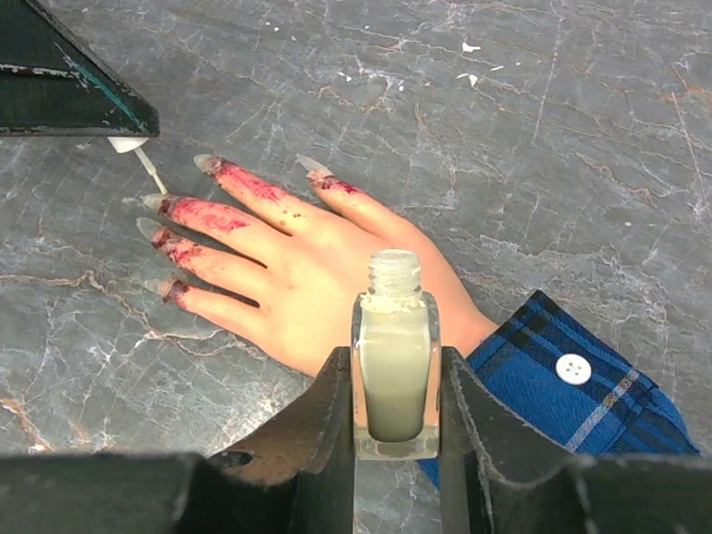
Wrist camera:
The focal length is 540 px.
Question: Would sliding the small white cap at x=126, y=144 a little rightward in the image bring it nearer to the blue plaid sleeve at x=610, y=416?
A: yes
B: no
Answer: A

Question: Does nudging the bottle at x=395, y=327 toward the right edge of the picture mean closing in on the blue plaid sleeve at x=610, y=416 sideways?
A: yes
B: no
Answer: A

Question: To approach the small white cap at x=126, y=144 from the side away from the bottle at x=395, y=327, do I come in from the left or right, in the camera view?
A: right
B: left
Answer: B

